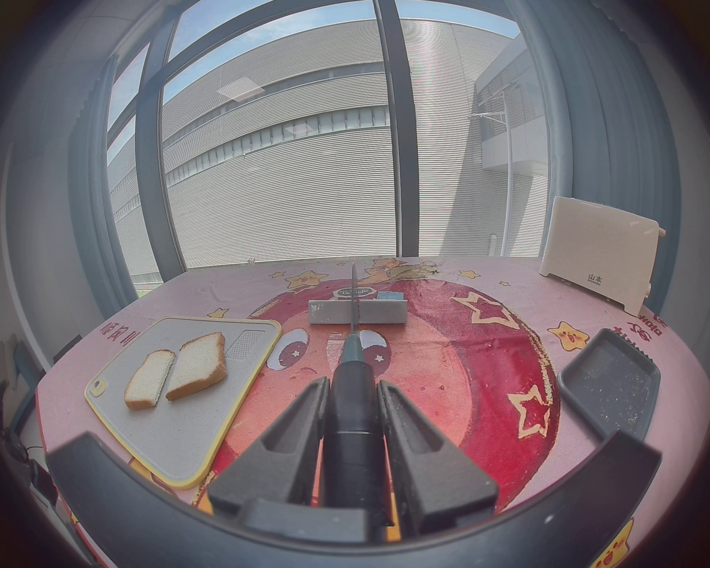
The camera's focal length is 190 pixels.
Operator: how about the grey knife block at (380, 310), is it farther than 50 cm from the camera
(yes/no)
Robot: No
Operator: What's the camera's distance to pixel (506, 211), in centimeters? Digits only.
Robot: 66.0
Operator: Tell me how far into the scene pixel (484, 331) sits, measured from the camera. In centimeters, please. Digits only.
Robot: 18.6
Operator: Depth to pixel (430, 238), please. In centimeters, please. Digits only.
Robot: 75.8
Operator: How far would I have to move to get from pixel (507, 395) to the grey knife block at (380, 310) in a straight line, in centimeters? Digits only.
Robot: 14.8
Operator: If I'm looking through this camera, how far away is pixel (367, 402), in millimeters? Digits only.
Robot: 69
